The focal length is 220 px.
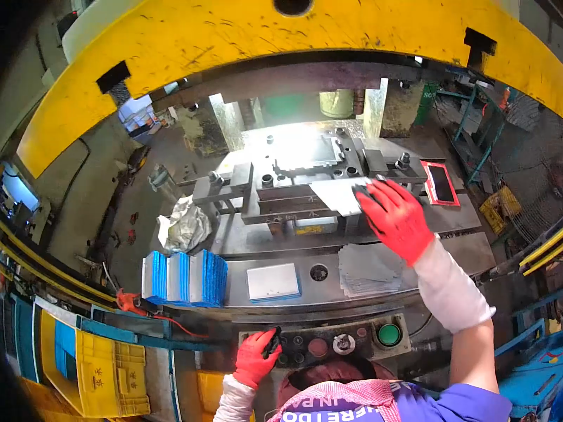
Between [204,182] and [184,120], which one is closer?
[204,182]

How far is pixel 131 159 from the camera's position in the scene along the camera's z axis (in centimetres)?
252.7

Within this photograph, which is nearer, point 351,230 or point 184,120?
point 351,230

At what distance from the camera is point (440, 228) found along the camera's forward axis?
1.747 feet

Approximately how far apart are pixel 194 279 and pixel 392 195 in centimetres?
50.0

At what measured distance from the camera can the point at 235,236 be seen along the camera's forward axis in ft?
2.069

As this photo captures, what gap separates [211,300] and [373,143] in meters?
0.768

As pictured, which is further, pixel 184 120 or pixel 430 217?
pixel 184 120

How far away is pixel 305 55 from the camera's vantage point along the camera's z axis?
0.678 ft

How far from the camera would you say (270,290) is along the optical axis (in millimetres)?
505

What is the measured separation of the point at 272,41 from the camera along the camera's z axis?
0.364ft

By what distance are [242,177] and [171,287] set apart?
1.172 ft

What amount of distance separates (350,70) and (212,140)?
0.704 m

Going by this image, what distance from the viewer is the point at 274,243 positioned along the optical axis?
0.595 metres

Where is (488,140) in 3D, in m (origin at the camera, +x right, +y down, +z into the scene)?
(2.496, -0.927, 1.611)

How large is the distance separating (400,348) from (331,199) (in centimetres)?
56.0

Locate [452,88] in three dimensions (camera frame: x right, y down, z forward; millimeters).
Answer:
(2743, -2111, 2308)

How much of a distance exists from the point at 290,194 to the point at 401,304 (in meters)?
0.547

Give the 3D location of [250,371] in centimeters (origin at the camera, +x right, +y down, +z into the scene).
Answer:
(-7.0, 31.0, 33.4)

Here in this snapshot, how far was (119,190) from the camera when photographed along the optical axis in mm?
2343

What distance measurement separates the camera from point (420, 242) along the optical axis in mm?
260
